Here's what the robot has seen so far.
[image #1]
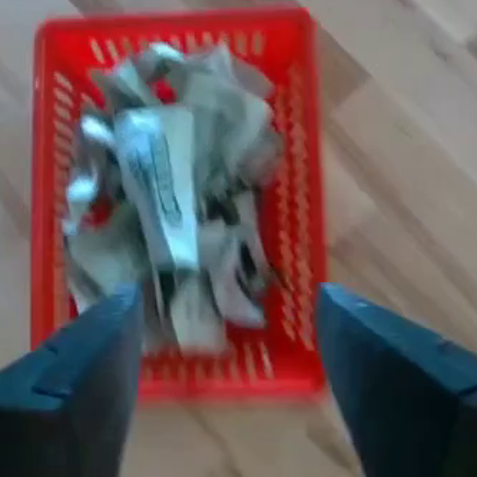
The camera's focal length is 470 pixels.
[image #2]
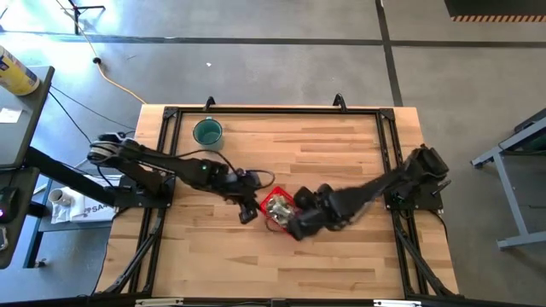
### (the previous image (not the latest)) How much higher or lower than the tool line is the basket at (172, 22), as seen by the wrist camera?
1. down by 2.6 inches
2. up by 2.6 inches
2.

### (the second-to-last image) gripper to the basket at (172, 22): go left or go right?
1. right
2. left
2.

